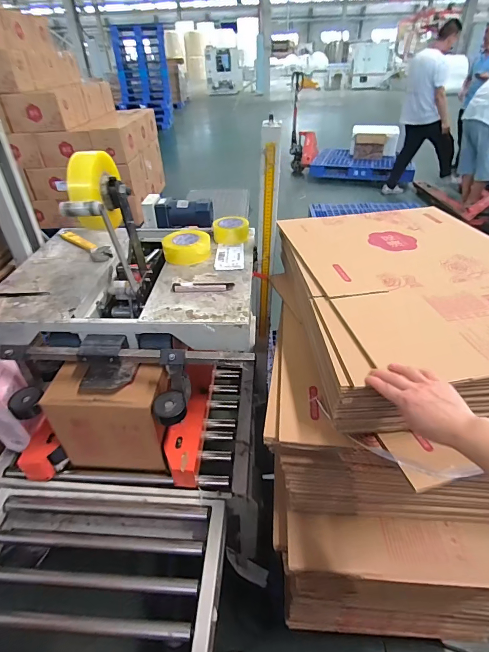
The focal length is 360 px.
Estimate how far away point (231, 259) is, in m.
1.05
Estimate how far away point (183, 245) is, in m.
1.03
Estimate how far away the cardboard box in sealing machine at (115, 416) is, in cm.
91.2
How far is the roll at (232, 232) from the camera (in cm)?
114.2
